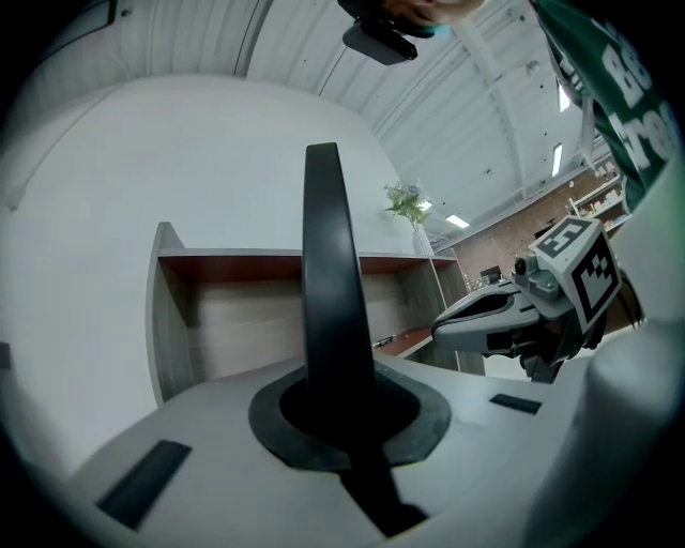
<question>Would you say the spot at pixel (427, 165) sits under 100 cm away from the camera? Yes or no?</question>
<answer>No.</answer>
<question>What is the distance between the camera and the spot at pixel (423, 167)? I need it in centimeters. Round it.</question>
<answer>Approx. 212 cm.</answer>
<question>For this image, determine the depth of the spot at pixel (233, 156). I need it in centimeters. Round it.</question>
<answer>Approx. 40 cm.</answer>
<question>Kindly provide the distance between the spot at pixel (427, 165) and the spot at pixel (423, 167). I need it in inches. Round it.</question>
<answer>Approx. 3 in.</answer>
